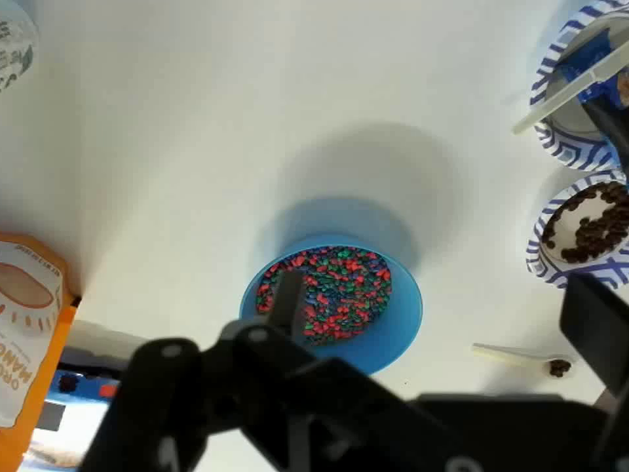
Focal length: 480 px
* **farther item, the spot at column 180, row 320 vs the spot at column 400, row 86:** The spot at column 180, row 320
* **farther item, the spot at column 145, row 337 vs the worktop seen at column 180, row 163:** The spot at column 145, row 337
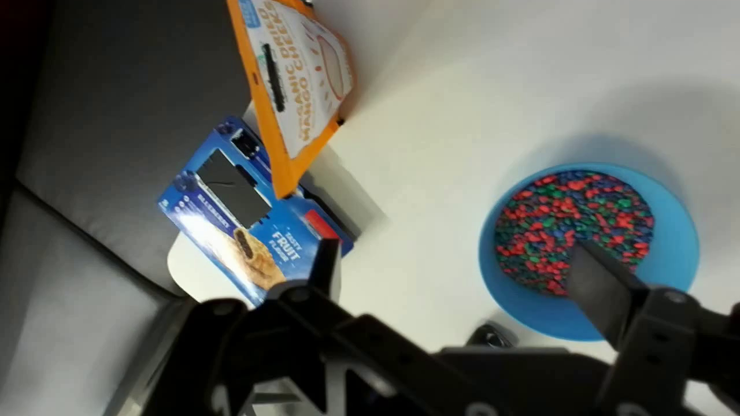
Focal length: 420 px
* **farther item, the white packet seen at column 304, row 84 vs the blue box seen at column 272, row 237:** The blue box
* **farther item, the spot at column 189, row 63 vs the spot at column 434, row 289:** The spot at column 189, row 63
